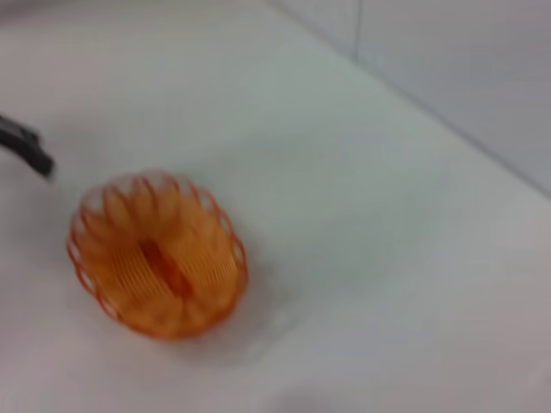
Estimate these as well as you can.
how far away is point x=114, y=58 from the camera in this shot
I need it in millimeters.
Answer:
713 millimeters
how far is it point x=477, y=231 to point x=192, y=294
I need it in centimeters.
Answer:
27.0 centimeters
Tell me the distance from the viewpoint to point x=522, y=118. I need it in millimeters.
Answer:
503 millimeters
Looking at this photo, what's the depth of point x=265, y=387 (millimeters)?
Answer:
405 millimeters
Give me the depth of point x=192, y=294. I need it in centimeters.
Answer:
45.0 centimeters
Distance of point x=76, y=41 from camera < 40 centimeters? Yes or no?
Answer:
No
